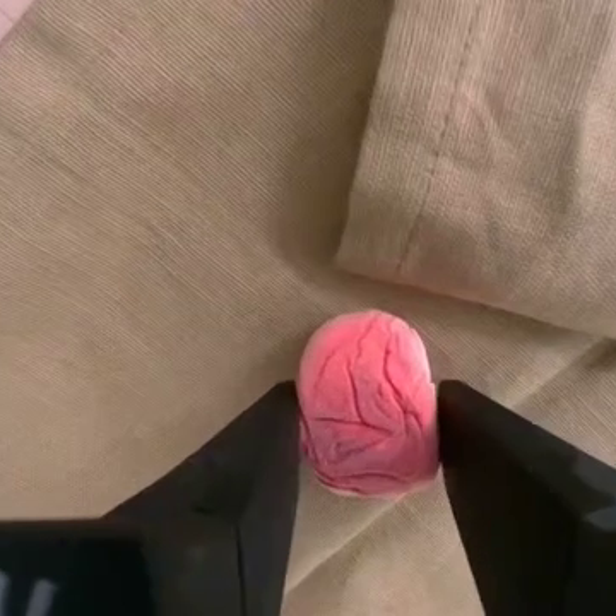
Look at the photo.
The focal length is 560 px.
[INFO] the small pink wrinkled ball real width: 0.9 inches
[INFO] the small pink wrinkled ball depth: 3.8 inches
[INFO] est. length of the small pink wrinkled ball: 1.3 inches
